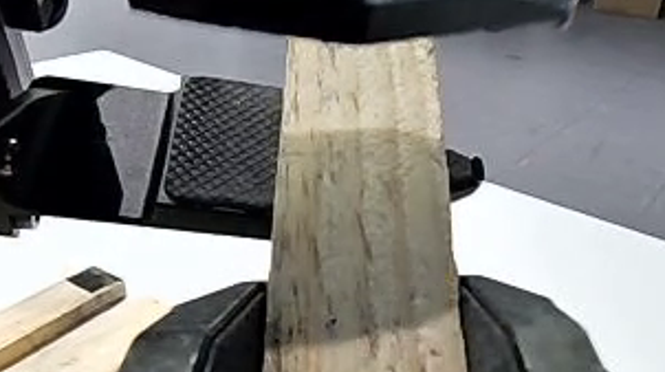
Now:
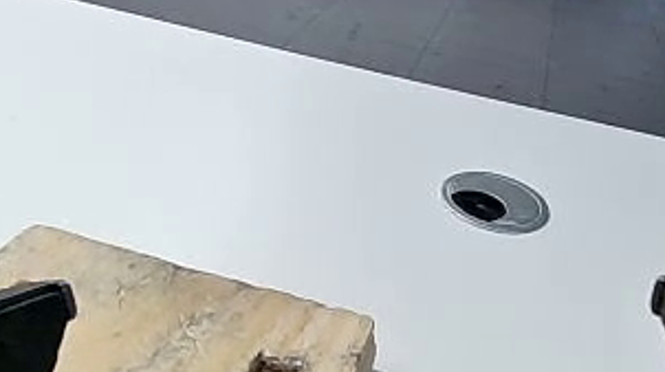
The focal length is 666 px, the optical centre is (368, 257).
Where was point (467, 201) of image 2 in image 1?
out of view
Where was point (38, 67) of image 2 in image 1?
hidden
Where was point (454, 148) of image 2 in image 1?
out of view
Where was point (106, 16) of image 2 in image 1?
hidden
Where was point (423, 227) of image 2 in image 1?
out of view
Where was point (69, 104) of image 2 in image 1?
hidden
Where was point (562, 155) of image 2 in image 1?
out of view
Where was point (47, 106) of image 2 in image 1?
hidden
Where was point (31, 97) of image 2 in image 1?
hidden
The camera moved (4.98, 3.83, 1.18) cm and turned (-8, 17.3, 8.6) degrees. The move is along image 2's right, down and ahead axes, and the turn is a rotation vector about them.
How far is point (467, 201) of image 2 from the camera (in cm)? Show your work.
In image 1: out of view, so can't triangulate
Depth by eye ≈ 35.0 cm
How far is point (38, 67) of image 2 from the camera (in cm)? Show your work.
In image 1: hidden, so can't triangulate
Depth by eye ≈ 41.0 cm
